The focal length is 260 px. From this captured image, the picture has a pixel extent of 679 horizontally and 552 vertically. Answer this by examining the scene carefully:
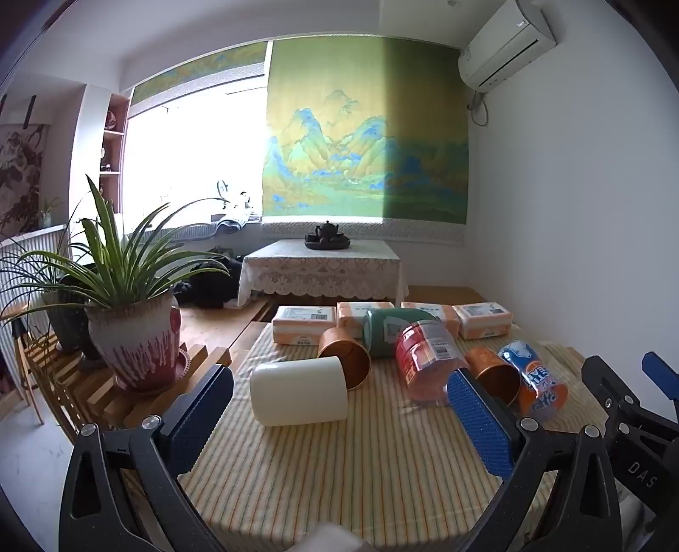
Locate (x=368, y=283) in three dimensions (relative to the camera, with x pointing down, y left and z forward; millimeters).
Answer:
(-27, -126, 1146)

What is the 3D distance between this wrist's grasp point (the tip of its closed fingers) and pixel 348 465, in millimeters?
164

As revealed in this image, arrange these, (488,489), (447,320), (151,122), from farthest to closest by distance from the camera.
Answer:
(151,122) → (447,320) → (488,489)

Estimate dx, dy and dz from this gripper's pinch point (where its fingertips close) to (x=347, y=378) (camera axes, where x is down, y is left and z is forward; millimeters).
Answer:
(86, -10, 214)

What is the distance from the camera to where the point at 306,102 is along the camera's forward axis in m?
1.485

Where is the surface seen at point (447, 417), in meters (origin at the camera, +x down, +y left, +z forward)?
(0.158, -0.133, 0.276)

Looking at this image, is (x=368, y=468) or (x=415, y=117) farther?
(x=415, y=117)

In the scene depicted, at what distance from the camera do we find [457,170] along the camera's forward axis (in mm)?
1591

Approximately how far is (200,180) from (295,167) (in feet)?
4.571

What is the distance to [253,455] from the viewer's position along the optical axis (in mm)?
219

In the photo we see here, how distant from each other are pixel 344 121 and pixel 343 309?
157.7cm

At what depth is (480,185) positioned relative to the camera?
1.599 meters

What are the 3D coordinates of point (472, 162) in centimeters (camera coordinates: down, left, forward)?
(-92.5, -96.3, 155.9)

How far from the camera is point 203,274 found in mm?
1332

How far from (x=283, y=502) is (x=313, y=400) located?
11.1 centimetres

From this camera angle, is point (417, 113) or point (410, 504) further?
point (417, 113)

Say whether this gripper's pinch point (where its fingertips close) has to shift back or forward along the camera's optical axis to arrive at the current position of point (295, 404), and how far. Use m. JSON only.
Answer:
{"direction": "forward", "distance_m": 0.112}

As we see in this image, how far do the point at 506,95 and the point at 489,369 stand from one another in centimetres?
171.2

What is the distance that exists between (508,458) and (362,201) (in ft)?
5.860

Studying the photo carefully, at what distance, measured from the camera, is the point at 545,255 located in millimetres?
969

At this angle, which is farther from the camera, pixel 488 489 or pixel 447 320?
pixel 447 320

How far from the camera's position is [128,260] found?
0.286 meters

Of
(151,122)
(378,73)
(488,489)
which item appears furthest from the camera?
(151,122)

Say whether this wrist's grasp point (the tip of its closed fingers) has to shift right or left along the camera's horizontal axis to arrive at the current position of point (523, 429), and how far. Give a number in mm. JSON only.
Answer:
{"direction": "right", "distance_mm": 55}

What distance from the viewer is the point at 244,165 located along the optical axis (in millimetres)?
2282

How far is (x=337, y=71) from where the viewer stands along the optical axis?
4.547 feet

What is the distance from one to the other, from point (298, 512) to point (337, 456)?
78mm
